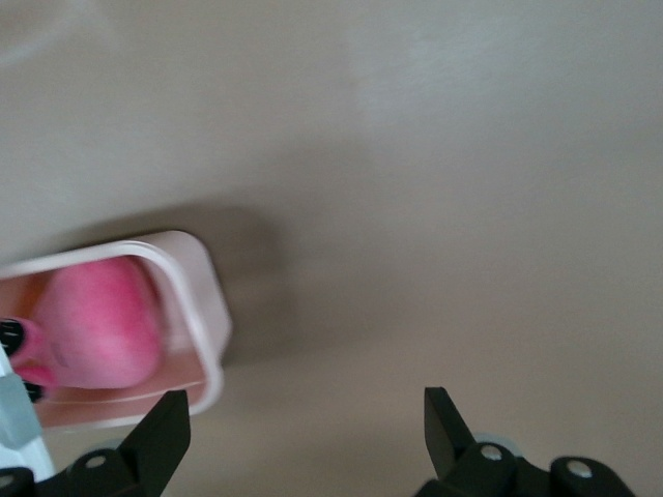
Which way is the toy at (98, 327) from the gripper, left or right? left
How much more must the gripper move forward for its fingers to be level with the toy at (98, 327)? 0.319 m
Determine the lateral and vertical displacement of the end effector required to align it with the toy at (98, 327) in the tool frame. left by 0.273 m, down by 0.072 m
